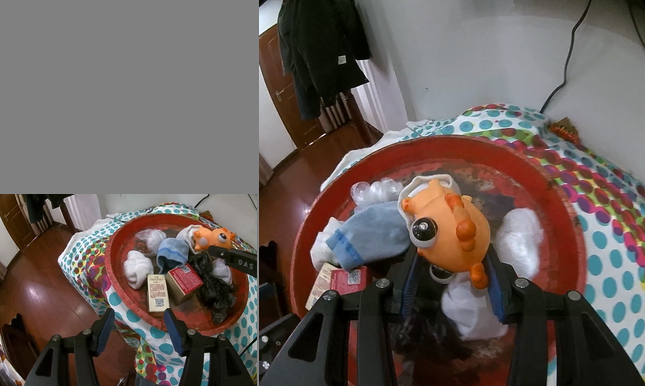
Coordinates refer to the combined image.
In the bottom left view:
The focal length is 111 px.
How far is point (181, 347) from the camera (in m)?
0.062
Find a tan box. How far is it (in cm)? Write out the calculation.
Position in the image: (157, 293)
Edge pixels: (147, 294), (167, 292)
Span in the image = √((167 − 147)² + (294 − 292)²) = 20 px
Actual span ≈ 3.0 cm
Depth = focal length × actual span / span in the image = 111 × 3.0 / 20 = 16.6 cm
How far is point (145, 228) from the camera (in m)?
0.289
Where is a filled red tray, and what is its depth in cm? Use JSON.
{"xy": [119, 289], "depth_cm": 15.1}
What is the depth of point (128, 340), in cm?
35.9
